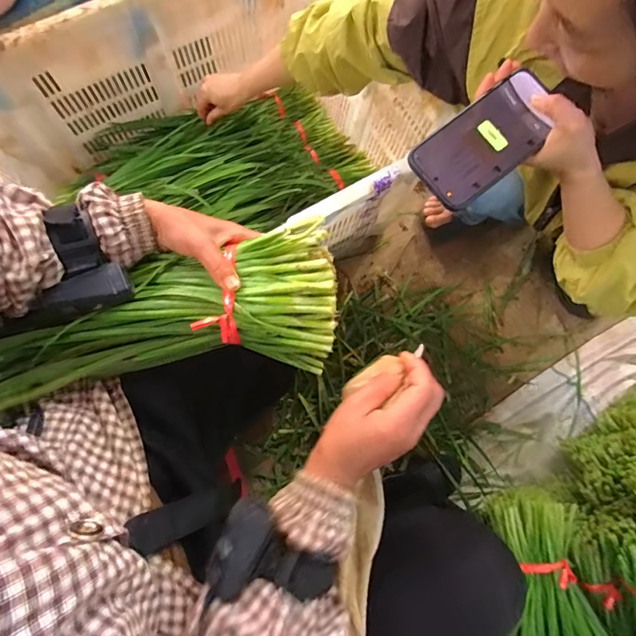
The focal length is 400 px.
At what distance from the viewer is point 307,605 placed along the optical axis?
1.004ft

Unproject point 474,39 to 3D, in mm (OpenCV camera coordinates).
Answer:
(185, -328, 476)

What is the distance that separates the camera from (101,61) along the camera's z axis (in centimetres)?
66.5

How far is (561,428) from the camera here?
84.0cm

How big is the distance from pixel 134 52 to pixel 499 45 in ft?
1.89

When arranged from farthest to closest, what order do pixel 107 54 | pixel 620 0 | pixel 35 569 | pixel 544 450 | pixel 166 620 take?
pixel 544 450
pixel 107 54
pixel 166 620
pixel 620 0
pixel 35 569

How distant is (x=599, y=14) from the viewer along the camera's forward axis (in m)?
0.27

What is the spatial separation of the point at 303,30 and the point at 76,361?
0.54 m

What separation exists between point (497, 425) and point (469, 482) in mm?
128

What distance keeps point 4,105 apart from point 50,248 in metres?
0.48

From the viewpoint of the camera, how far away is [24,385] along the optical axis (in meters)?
0.37

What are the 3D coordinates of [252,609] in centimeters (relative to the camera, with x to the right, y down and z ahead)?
(-4.9, 21.6, 30.0)

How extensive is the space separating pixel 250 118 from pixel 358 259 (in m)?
0.36

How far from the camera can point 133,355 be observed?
38.3cm

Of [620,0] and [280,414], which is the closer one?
[620,0]

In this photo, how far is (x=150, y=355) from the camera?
1.264 feet

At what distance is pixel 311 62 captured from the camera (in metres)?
0.59

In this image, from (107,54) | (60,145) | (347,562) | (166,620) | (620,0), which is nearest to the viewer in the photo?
(620,0)

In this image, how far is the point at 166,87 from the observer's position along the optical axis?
772mm

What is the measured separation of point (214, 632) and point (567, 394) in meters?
0.82

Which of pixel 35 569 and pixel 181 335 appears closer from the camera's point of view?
pixel 35 569

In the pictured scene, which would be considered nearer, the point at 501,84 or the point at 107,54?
the point at 501,84

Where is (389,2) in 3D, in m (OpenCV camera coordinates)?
(0.093, -0.411, 0.525)
